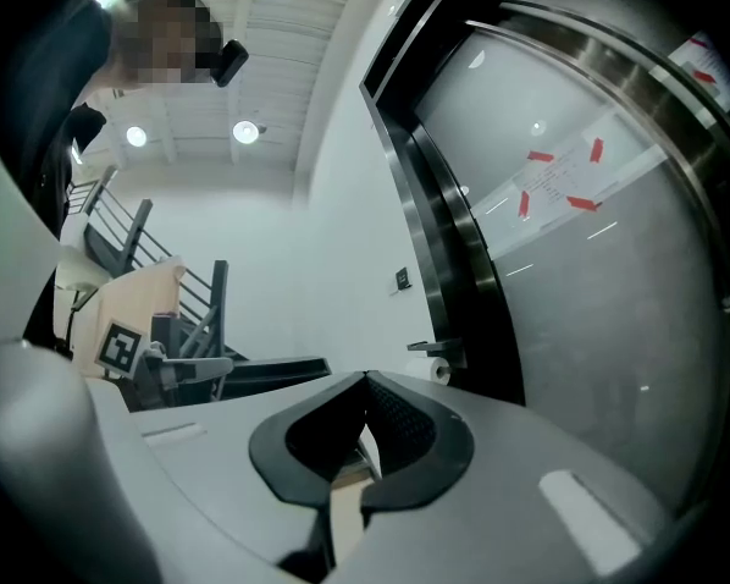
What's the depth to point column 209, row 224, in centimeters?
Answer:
About 320.1cm from the camera.
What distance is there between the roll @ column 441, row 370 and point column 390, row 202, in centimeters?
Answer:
About 84.5cm.
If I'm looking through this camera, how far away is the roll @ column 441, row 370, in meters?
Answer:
About 0.512m from the camera.
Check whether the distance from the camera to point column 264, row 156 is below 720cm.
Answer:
Yes.
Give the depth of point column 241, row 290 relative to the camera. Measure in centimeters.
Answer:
319.6cm from the camera.
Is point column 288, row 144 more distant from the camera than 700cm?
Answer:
No.
